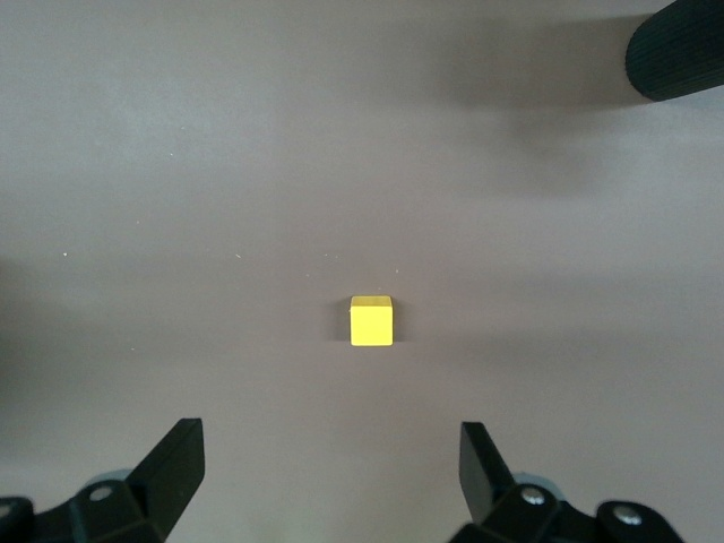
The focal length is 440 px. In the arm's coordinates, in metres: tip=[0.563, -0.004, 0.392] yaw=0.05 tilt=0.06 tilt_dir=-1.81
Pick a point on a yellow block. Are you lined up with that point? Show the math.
Yellow block: at (370, 311)
Going straight down, the gripper lands at: (358, 265)
Error right in the image ≈ 0.015 m
Error up in the image ≈ -0.047 m
Image right, in the arm's axes = (cos(yaw), sin(yaw)) = (cos(0.05), sin(0.05)) = (0.999, 0.050)
Image up, in the arm's axes = (-sin(yaw), cos(yaw)) = (-0.050, 0.999)
Move = error right · image right + error up · image up = 0.015 · (0.999, 0.050) + (-0.047) · (-0.050, 0.999) = (0.017, -0.046) m
Target = tip + move = (0.563, -0.004) + (0.017, -0.046) = (0.580, -0.050) m
Distance to move = √(0.017² + (-0.046)²) = 0.049 m
Lined up (within 0.02 m)? 0.049 ≥ 0.02, so no
